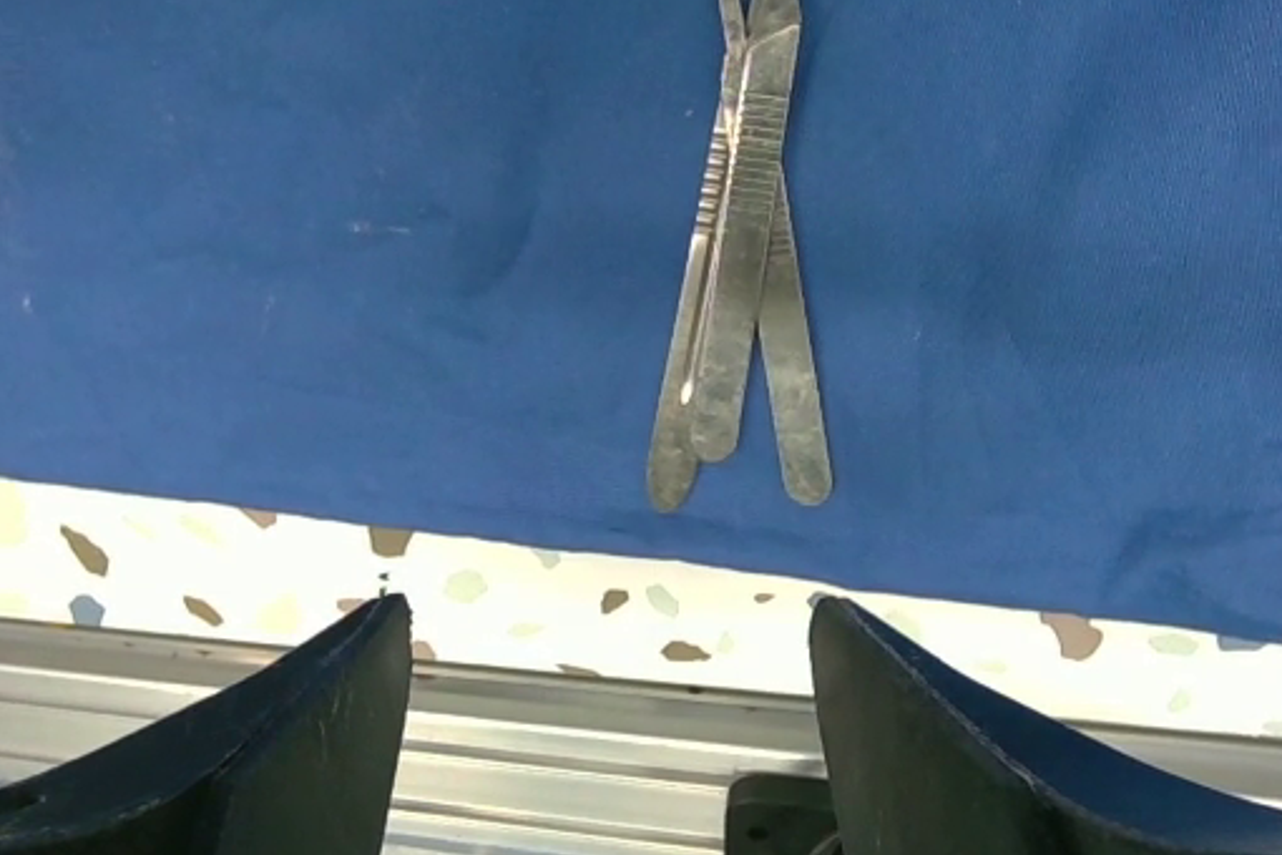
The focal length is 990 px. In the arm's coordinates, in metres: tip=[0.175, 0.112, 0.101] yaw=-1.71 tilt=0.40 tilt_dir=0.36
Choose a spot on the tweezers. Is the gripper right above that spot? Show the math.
Tweezers: at (740, 280)
Where the gripper would land: (688, 387)
Gap right in the image ~ 0.011 m
Gap up in the image ~ 0.026 m
Image right, in the arm's axes = (cos(yaw), sin(yaw)) = (cos(-1.71), sin(-1.71)) = (-0.139, -0.990)
Image up, in the arm's axes = (-sin(yaw), cos(yaw)) = (0.990, -0.139)
Move = gap right * image right + gap up * image up = 0.011 * (-0.139, -0.990) + 0.026 * (0.990, -0.139) = (0.024, -0.015) m
New position = tip + move = (0.175, 0.112) + (0.024, -0.015) = (0.199, 0.097) m
Length of the move = sqrt(0.024**2 + (-0.015)**2) = 0.028 m
Lined up (within 0.02 m)? 0.028 >= 0.02, so no
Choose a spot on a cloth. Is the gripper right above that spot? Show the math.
Cloth: at (338, 154)
Where the gripper would land: (688, 387)
Gap right in the image ~ -0.075 m
Gap up in the image ~ 0.048 m
Image right, in the arm's axes = (cos(yaw), sin(yaw)) = (cos(-1.71), sin(-1.71)) = (-0.139, -0.990)
Image up, in the arm's axes = (-sin(yaw), cos(yaw)) = (0.990, -0.139)
Move = gap right * image right + gap up * image up = -0.075 * (-0.139, -0.990) + 0.048 * (0.990, -0.139) = (0.058, 0.068) m
New position = tip + move = (0.175, 0.112) + (0.058, 0.068) = (0.233, 0.180) m
Length of the move = sqrt(0.058**2 + 0.068**2) = 0.089 m
Lined up (within 0.02 m)? 0.089 >= 0.02, so no
